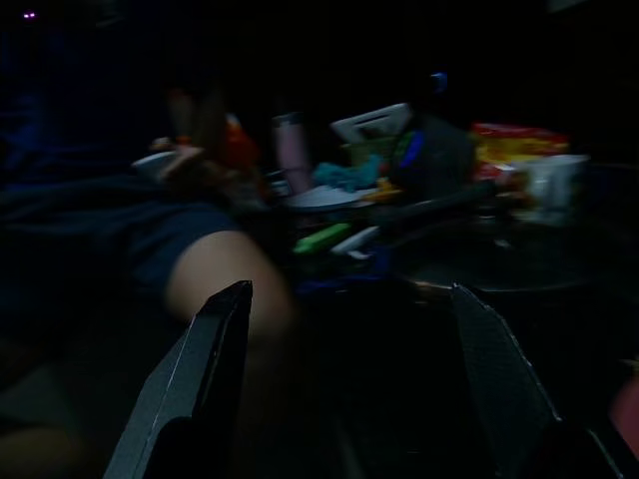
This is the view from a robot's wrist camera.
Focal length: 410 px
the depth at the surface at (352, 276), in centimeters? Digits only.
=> 50.2
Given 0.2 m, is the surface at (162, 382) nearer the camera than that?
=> yes
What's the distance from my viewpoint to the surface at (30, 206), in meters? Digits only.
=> 0.620
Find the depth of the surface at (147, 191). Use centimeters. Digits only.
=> 64.9
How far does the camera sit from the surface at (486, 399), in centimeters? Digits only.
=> 8.7
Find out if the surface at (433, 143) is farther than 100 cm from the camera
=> no
